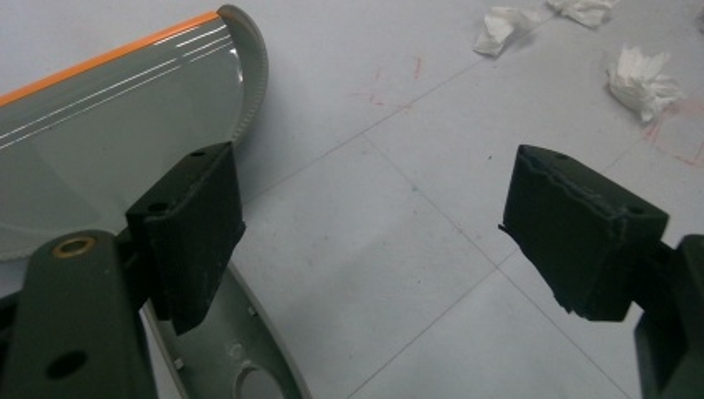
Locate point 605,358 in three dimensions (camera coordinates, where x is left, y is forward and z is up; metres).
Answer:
(-0.094, 0.133, -0.059)

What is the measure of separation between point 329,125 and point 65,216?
0.13m

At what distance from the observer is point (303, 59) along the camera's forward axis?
0.724 ft

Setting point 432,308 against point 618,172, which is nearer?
point 432,308

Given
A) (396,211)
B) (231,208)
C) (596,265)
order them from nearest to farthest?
1. (596,265)
2. (231,208)
3. (396,211)

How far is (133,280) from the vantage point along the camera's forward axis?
7.0cm

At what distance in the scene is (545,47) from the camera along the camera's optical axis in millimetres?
222

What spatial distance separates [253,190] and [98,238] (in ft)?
0.34

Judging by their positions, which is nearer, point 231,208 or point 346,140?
point 231,208

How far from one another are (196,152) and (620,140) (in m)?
0.20

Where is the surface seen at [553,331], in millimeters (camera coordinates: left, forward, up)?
(-78, 138, -51)

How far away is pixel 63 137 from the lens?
0.19m

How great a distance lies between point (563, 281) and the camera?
84 mm

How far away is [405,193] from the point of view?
17.1 centimetres

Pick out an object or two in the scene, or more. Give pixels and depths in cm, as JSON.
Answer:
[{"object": "table", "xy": [399, 92], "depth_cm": 20.5}]

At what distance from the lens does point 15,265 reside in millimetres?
151

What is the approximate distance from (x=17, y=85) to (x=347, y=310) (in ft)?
0.76

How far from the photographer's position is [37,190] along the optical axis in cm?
17.4
